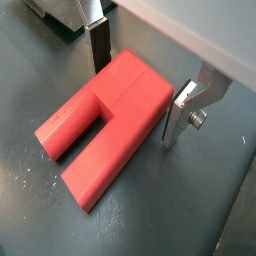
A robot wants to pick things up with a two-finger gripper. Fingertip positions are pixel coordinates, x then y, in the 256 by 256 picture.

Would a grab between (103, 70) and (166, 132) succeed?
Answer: Yes

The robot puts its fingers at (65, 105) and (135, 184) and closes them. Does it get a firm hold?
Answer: Yes

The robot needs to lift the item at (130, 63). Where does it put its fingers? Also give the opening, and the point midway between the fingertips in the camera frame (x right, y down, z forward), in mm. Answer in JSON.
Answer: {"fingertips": [[102, 68], [172, 131]], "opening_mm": 87, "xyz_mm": [8, -22, 150]}

